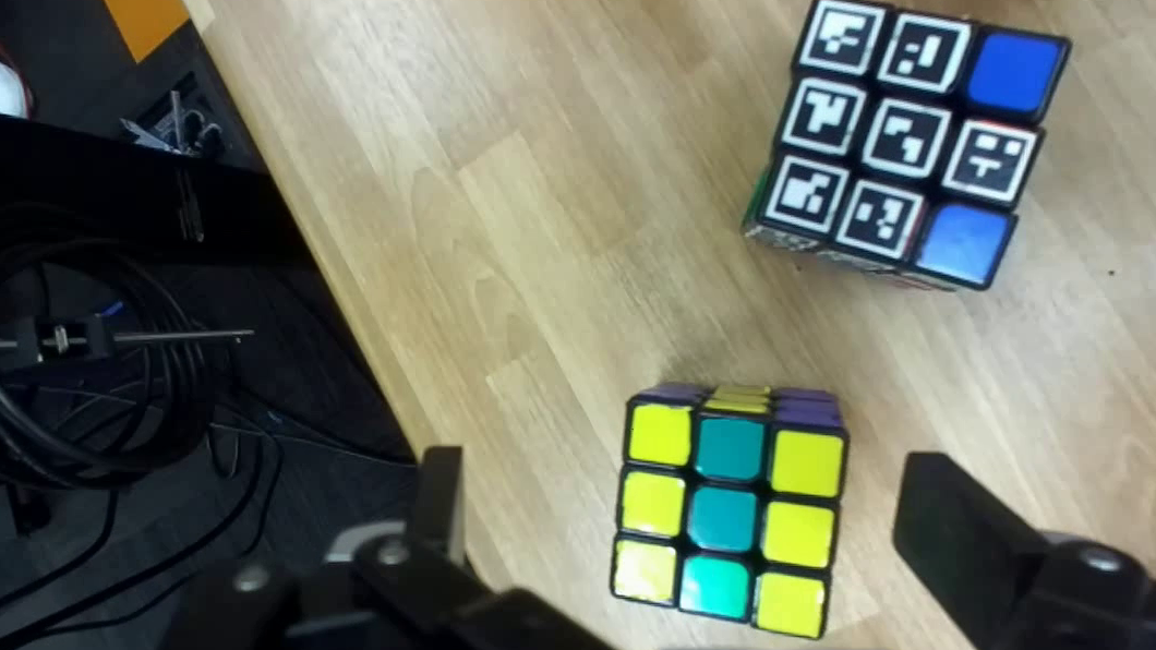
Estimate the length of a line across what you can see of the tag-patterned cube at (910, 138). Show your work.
Physical span ≈ 5.2 cm
Opposite edges: (786, 101), (1028, 175)
Span in pixels = √((1028 - 786)² + (175 - 101)²) = 253 px
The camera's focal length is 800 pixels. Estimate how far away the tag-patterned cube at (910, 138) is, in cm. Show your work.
Depth = focal length · physical span / span in pixels = 800 · 5.2 / 253 = 16.4 cm
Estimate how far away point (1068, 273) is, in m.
0.216
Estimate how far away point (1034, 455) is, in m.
0.222
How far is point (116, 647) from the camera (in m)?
1.250
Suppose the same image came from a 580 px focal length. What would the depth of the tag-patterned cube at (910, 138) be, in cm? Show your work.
Depth = focal length · physical span / span in pixels = 580 · 5.2 / 253 = 11.9 cm
